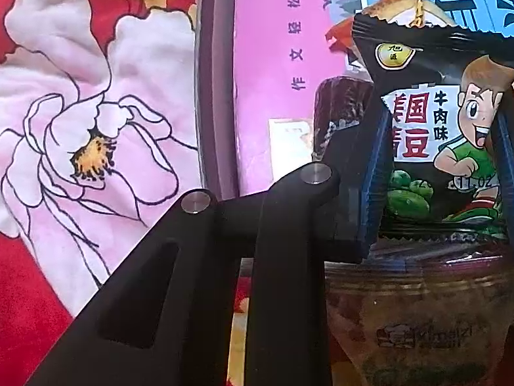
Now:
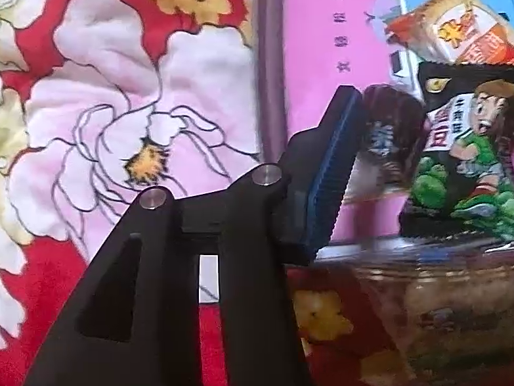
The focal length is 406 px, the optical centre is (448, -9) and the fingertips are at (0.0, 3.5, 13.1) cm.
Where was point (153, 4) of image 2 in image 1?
out of view
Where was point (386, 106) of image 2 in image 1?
[336, 99]
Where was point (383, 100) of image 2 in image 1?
[338, 92]
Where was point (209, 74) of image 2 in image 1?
[156, 61]
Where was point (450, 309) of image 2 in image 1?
[407, 326]
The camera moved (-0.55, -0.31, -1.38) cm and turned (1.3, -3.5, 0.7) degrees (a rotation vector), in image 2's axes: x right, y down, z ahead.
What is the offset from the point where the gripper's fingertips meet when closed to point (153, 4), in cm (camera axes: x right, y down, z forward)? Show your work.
Same point in image 1: out of view, so can't triangulate
Depth ≈ 15.0 cm
Right of the camera ≈ -13.5 cm
Down from the camera ≈ 0.6 cm
Offset = (right, down, depth) − fingertips = (-13.5, 0.6, 15.0) − (0.0, 3.5, 13.1) = (-13.5, -2.9, 1.9) cm
Would closing now pinch that exact spot? no
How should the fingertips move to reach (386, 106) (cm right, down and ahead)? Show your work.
Same point in image 1: (336, 99)
Lens distortion: too large to triangulate
Depth ≈ 13.8 cm
Right of the camera = (x − centre x) × depth / focal length = (386 − 448) × 13.8 / 406 = -2.1 cm
Down from the camera = (y − centre y) × depth / focal length = (106 − (-9)) × 13.8 / 406 = 3.9 cm
Offset = (right, down, depth) − fingertips = (-2.1, 3.9, 13.8) − (0.0, 3.5, 13.1) = (-2.1, 0.4, 0.7) cm
Would closing now pinch that exact spot? maybe
